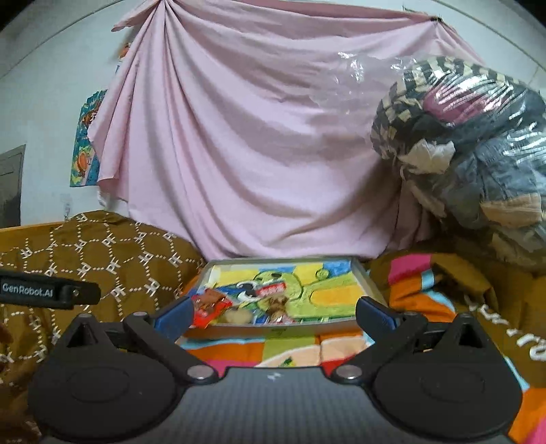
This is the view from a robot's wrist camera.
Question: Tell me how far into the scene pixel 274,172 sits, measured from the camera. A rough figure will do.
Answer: I'd estimate 0.64 metres.

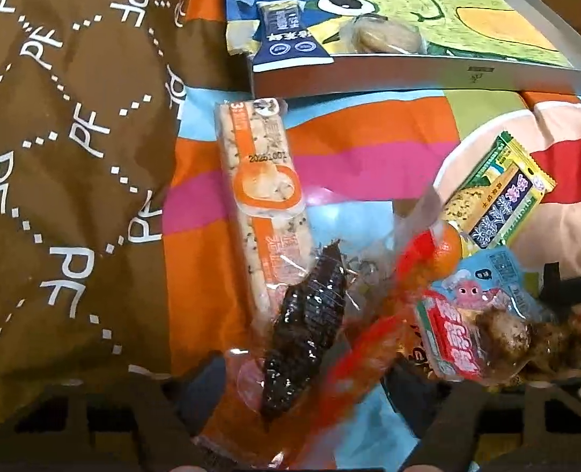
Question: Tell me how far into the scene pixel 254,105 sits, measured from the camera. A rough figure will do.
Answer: I'd estimate 0.21 metres.

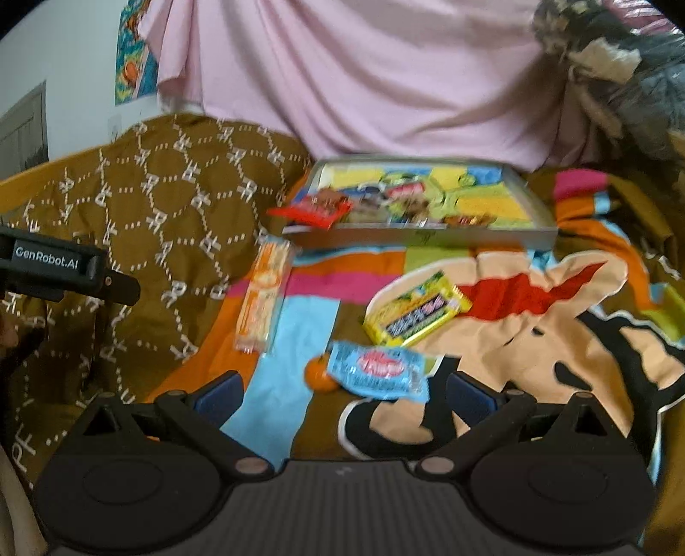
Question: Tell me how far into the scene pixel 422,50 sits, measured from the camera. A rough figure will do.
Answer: I'd estimate 0.46 metres.

